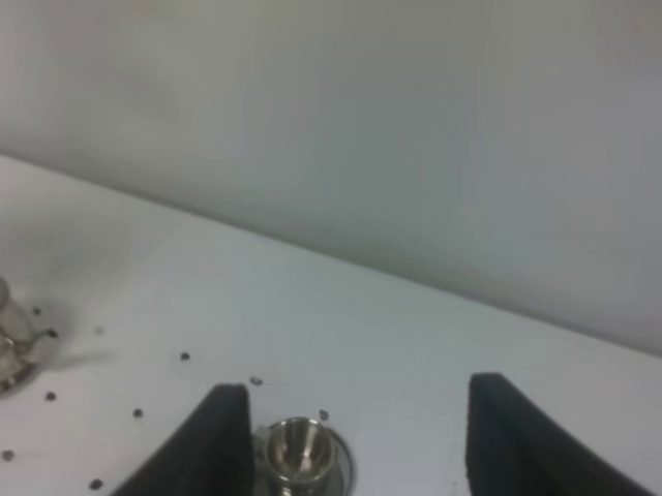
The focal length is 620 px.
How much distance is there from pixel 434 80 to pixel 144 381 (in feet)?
1.320

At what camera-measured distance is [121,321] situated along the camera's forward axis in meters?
0.650

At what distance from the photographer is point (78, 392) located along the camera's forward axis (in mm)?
585

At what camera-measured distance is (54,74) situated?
0.780 meters

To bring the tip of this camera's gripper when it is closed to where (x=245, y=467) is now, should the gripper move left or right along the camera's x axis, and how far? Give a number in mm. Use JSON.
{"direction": "left", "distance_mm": 19}

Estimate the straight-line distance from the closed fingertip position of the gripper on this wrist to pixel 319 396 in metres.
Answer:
0.496

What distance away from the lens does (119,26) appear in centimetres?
69.5

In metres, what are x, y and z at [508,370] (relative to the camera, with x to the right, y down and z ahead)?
(0.185, 0.122, 0.647)

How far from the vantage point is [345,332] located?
0.666 m

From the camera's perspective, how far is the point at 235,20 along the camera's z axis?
2.090 feet

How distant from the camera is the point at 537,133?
23.79 inches

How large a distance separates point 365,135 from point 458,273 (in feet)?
0.707

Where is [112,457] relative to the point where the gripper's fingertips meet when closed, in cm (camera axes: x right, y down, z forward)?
(-19.1, 14.6, 42.1)

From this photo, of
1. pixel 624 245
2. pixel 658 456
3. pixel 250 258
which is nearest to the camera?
pixel 658 456

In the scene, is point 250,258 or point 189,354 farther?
point 250,258

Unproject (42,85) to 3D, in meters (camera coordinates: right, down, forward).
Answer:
(-0.363, -0.212, 0.799)

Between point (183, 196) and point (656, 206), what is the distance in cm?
57.2

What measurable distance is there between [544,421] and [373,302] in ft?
1.991

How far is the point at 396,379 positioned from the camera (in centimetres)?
62.6

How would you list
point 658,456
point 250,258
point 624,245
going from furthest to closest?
1. point 250,258
2. point 624,245
3. point 658,456

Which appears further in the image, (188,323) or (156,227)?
(156,227)

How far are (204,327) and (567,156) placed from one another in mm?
404

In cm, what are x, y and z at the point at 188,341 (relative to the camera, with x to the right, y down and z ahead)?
(-14.3, 9.2, 63.9)

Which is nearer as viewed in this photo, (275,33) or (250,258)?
(275,33)

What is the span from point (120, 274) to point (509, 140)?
17.39 inches

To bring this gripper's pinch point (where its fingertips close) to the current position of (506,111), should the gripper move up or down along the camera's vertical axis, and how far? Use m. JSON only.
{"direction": "up", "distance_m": 0.166}

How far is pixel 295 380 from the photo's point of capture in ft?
2.015
